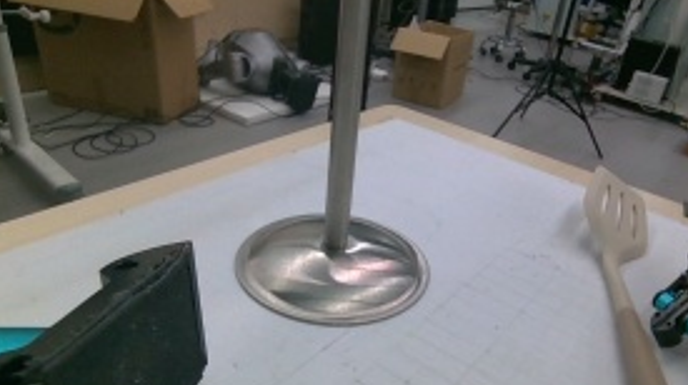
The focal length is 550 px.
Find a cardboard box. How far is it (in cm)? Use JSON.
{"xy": [434, 48], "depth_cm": 274.0}
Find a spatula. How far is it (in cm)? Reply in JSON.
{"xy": [614, 206], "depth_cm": 54.4}
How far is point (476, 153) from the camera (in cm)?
68.0
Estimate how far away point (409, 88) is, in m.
2.909
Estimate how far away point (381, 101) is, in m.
2.856
